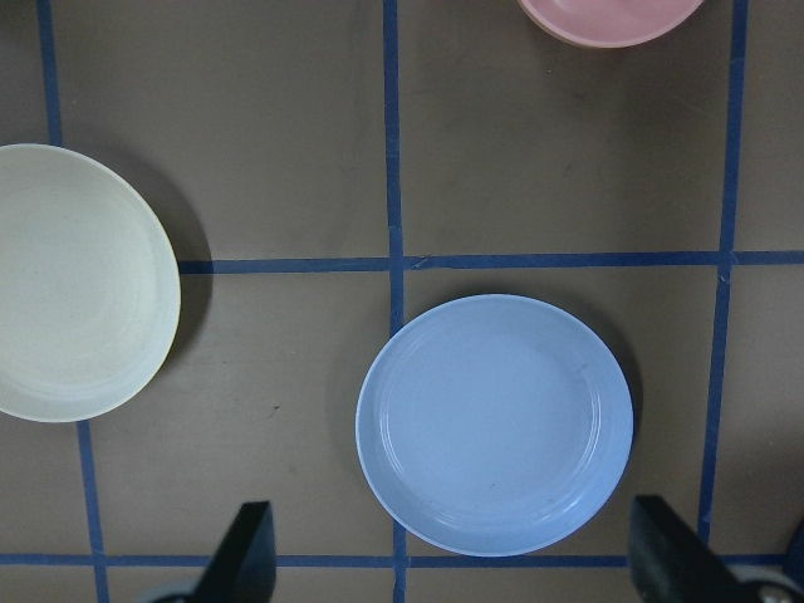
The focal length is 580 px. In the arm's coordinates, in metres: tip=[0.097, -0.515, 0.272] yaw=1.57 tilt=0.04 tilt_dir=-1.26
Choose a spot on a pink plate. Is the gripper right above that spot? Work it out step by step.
Pink plate: pixel (596, 24)
Where the gripper would land: (436, 341)
Error right in the image ≈ 0.106 m
Error up in the image ≈ 0.215 m
Image right, in the arm's axes = (cos(yaw), sin(yaw)) = (cos(1.57), sin(1.57)) = (0.001, 1.000)
Image up, in the arm's axes = (-sin(yaw), cos(yaw)) = (-1.000, 0.001)
Move = error right × image right + error up × image up = 0.106 × (0.001, 1.000) + 0.215 × (-1.000, 0.001) = (-0.215, 0.106) m
New position = tip + move = (0.097, -0.515) + (-0.215, 0.106) = (-0.118, -0.409) m
Length of the move = √((-0.215)² + 0.106²) = 0.240 m
Lined up (within 0.02 m)? 0.240 ≥ 0.02, so no
